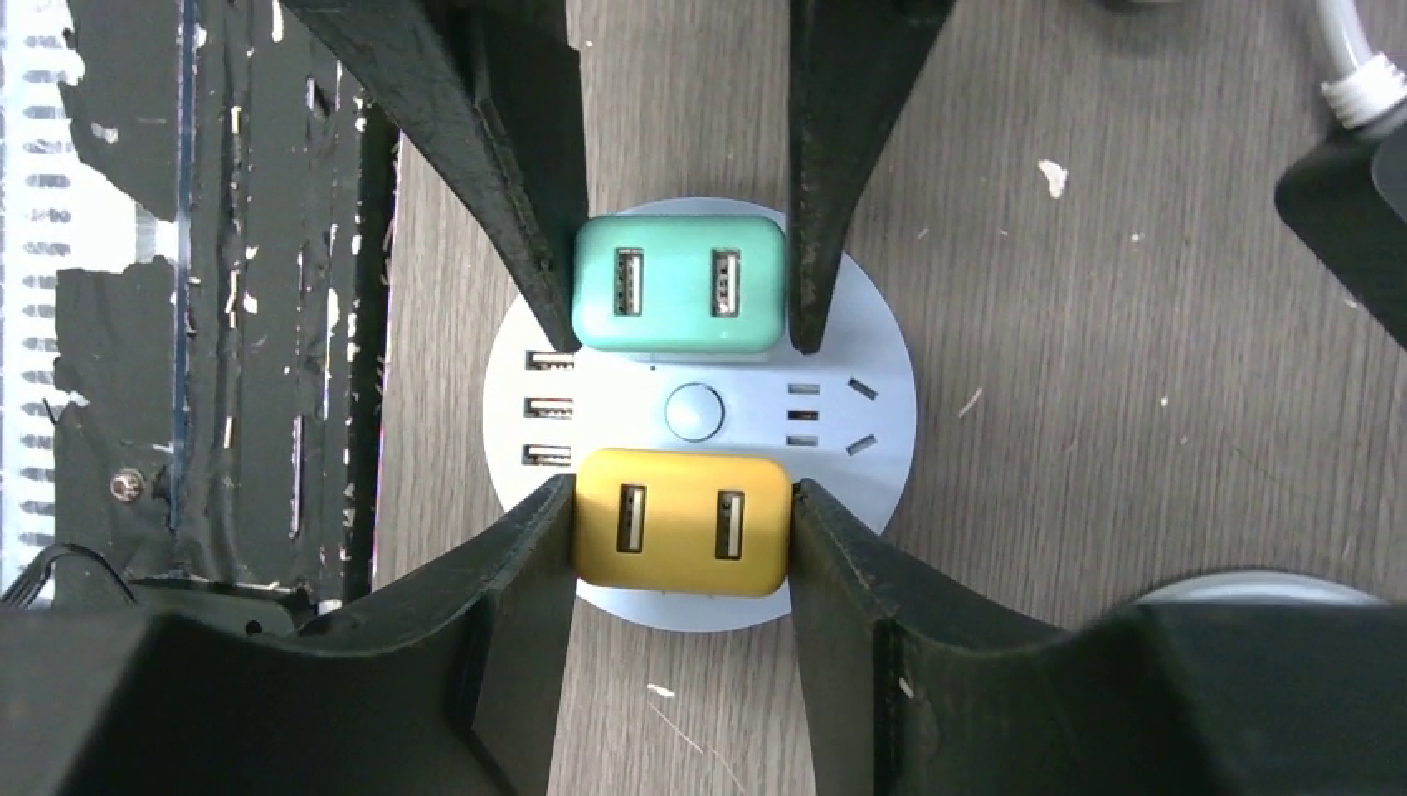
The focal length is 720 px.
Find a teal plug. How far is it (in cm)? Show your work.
Position in the image: (681, 274)
Endpoints: (574, 284), (783, 284)
Apparent span = 783 - 574 = 209 px
Real span: about 3.8 cm
Depth = focal length * real span / apparent span = 720 * 3.8 / 209 = 13.1 cm
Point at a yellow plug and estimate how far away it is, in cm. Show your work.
Position in the image: (681, 513)
Endpoints: (575, 516), (788, 528)
Apparent span = sqrt((788 - 575)^2 + (528 - 516)^2) = 213 px
Real span: about 3.9 cm
Depth = focal length * real span / apparent span = 720 * 3.9 / 213 = 13.2 cm
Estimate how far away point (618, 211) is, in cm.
21.0
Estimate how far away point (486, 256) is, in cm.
21.7
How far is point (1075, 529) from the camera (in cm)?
19.7
